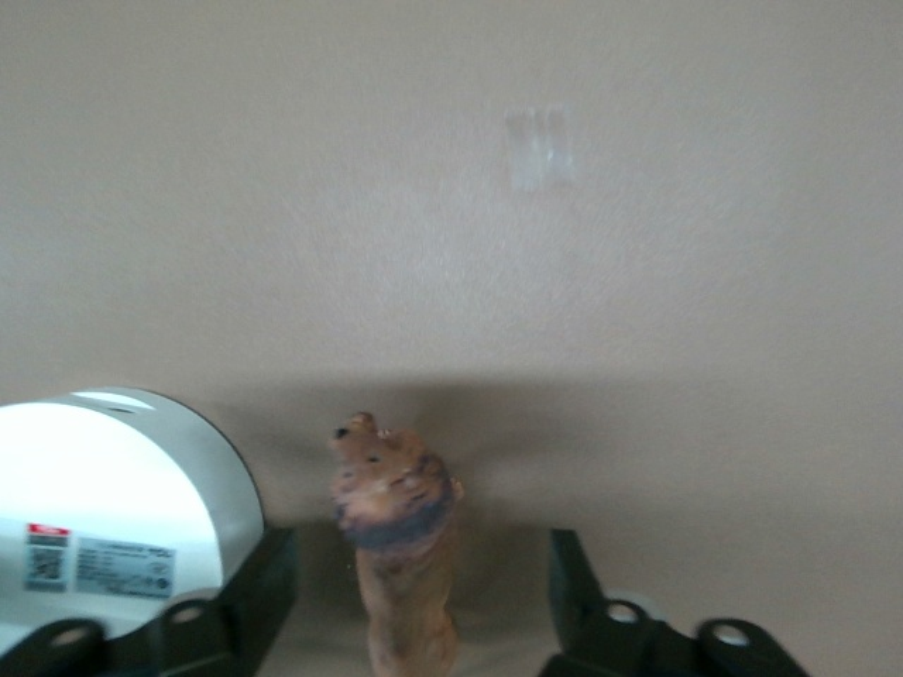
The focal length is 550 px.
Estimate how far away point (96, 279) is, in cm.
21.0
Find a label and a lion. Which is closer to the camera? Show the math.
Label: at (114, 567), depth ~ 18.9 cm
Lion: at (397, 494), depth ~ 14.1 cm
Comparison: 14.1 < 18.9
Closer to the camera: lion
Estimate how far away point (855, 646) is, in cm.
21.3
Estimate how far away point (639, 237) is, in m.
0.205
